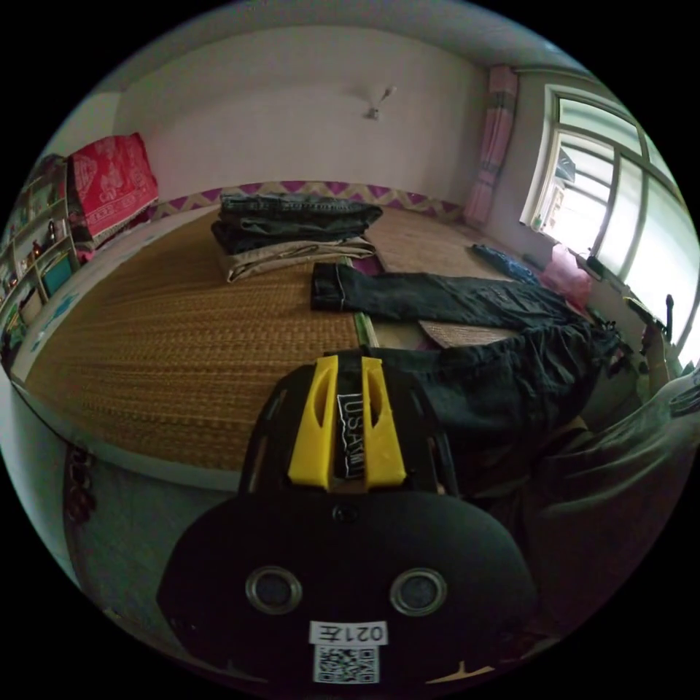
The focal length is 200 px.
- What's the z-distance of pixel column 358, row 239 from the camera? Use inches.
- 25.5 in
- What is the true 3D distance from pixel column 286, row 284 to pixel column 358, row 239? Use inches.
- 13.6 in
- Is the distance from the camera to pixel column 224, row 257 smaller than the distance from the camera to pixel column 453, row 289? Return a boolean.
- True
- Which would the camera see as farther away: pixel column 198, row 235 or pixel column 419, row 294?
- Pixel column 198, row 235
